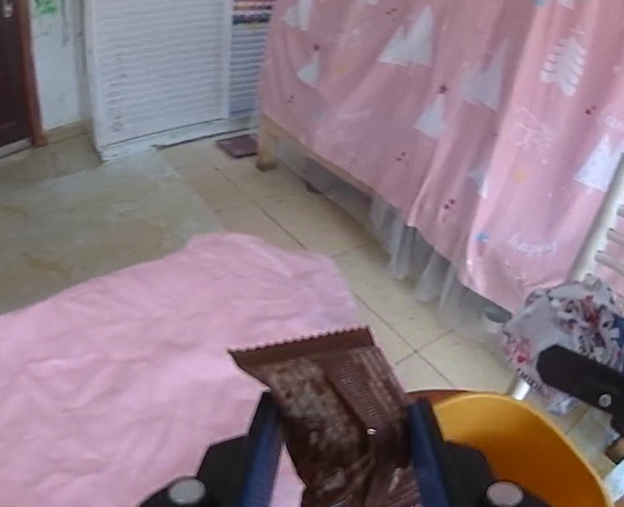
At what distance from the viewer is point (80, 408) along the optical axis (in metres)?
0.233

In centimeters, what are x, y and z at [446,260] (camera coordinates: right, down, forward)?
(41.9, 1.7, 135.9)

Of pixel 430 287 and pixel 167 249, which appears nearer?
pixel 430 287

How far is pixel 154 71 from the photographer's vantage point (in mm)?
2155

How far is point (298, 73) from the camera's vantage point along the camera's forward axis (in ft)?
5.746

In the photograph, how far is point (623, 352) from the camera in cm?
16.5

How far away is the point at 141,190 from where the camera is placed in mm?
1996

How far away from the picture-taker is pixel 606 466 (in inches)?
38.53

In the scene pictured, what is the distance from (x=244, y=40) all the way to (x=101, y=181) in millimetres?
1113

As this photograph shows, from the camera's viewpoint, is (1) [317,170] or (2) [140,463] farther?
(1) [317,170]

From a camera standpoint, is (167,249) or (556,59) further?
(167,249)

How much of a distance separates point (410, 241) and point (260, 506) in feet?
4.703

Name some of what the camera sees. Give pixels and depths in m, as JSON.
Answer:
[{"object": "orange bin", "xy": [525, 456], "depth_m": 0.395}, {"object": "brown wrapper", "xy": [337, 419], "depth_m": 0.104}, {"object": "pink tablecloth", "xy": [83, 397], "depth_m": 0.240}]

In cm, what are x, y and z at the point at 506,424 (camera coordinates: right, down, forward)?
(20.0, 17.3, 40.4)

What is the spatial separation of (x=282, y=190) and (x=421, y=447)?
78.57 inches

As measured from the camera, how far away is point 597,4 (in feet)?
2.896

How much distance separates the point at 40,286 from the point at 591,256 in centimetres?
166.0

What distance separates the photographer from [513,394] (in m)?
0.664
